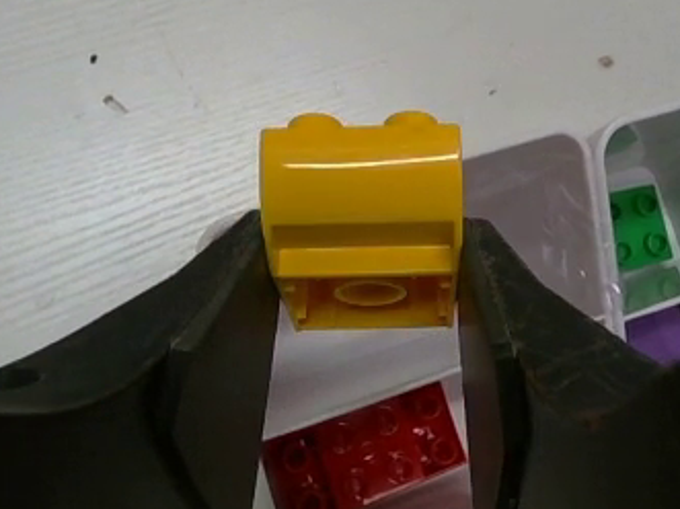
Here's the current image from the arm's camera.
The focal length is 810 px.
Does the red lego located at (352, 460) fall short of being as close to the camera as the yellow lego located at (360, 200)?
Yes.
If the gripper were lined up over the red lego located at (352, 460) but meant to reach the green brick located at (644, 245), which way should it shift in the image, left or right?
Right.
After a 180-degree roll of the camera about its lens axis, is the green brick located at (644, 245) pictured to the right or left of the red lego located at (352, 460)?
Left.
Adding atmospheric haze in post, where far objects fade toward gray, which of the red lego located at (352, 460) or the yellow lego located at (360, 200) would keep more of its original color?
The yellow lego.
